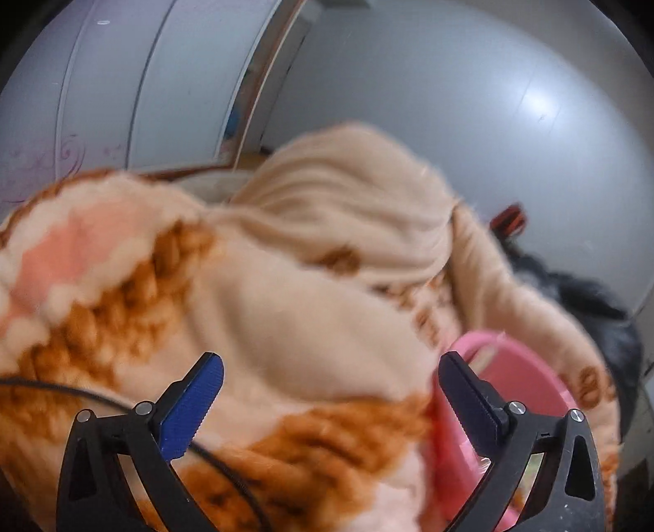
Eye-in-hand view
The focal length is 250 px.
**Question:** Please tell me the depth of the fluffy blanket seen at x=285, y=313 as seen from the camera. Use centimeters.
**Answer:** 18.9 cm

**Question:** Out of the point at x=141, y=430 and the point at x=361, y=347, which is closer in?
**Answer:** The point at x=141, y=430

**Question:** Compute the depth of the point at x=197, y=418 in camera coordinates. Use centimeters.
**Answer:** 7.3 cm

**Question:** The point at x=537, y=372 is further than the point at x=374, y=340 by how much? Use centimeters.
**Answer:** 9.0 cm

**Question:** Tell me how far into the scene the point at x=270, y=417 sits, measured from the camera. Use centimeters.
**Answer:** 15.3 cm

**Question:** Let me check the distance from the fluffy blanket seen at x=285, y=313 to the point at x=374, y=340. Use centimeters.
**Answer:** 7.3 cm

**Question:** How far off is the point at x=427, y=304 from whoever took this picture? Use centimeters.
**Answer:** 38.5 cm

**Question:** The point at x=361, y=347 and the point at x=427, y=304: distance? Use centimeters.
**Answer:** 23.8 cm

